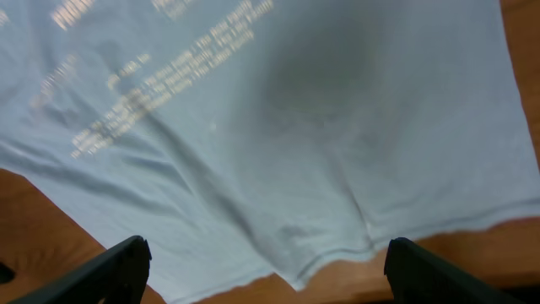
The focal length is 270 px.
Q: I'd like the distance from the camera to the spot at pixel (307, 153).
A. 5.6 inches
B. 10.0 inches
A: B. 10.0 inches
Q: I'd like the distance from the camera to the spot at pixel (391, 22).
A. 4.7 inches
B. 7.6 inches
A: B. 7.6 inches
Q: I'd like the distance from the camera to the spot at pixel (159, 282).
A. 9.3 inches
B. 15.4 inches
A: B. 15.4 inches
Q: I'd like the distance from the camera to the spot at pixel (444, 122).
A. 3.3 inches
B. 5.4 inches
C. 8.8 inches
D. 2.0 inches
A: C. 8.8 inches
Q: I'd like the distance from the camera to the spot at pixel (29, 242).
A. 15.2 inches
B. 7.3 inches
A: A. 15.2 inches
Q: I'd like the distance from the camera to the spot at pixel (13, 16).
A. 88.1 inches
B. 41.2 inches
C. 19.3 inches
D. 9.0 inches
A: D. 9.0 inches
